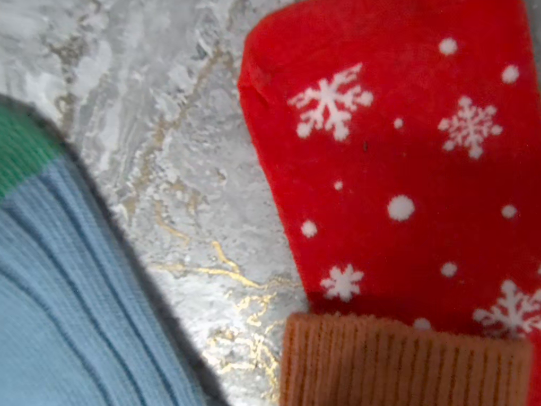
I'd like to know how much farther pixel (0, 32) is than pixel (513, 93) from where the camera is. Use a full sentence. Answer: Depth-wise, pixel (0, 32) exceeds pixel (513, 93) by 3.8 cm.
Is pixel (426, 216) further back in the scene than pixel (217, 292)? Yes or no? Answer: No
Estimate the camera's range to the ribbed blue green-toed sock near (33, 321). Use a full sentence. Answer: Relative to the camera, the ribbed blue green-toed sock near (33, 321) sits at a depth of 13.3 cm.
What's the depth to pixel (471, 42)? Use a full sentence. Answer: From the viewpoint of this photo, pixel (471, 42) is 9.4 cm away.
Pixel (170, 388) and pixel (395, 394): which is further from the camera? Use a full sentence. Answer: In terms of distance to the camera, between pixel (170, 388) and pixel (395, 394) the larger belongs to pixel (170, 388).
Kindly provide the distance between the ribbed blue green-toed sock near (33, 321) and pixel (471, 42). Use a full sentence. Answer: The Euclidean distance from the ribbed blue green-toed sock near (33, 321) to pixel (471, 42) measures 15.9 cm.
